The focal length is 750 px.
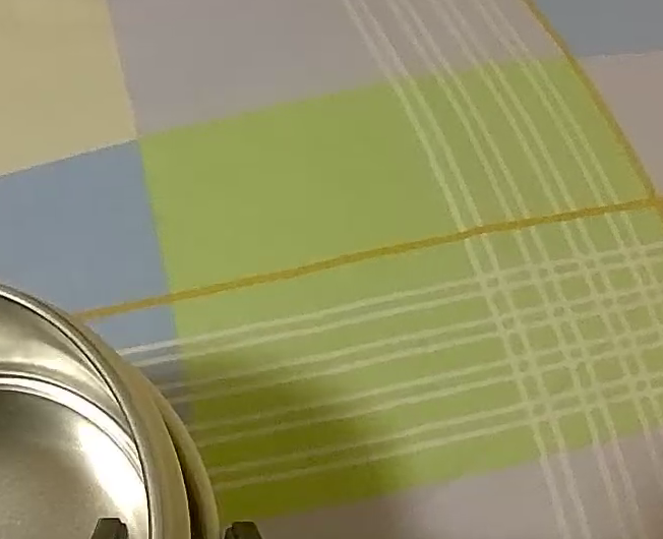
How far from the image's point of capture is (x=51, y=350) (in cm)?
14.2

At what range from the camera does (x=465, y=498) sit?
0.688 ft

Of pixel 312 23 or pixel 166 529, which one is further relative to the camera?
pixel 312 23

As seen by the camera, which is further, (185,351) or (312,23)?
(312,23)

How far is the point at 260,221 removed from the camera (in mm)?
258

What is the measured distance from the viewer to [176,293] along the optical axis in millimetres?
246

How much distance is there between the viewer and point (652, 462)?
0.697 feet

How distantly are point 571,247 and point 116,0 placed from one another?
0.22m

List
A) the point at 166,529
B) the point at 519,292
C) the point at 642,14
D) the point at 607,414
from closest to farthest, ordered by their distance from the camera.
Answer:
the point at 166,529
the point at 607,414
the point at 519,292
the point at 642,14

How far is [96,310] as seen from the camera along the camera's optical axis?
24.4cm

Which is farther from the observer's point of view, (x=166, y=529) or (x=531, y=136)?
(x=531, y=136)

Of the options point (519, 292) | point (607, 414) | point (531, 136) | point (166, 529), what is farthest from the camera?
point (531, 136)

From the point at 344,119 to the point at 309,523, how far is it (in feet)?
0.47

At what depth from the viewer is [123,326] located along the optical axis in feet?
0.79

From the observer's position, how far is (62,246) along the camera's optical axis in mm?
257

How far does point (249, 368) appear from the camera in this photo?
23.2 centimetres

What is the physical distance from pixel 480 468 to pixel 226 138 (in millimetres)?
147

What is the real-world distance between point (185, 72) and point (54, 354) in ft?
0.59

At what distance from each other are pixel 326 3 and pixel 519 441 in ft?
0.63

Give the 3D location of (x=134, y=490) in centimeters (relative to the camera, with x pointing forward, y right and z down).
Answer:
(14.6, -3.9, 4.5)

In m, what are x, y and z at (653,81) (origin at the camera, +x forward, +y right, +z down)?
(0.283, 0.132, -0.077)

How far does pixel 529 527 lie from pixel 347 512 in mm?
53

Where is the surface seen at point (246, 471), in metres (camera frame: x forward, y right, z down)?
(0.216, -0.024, 0.059)
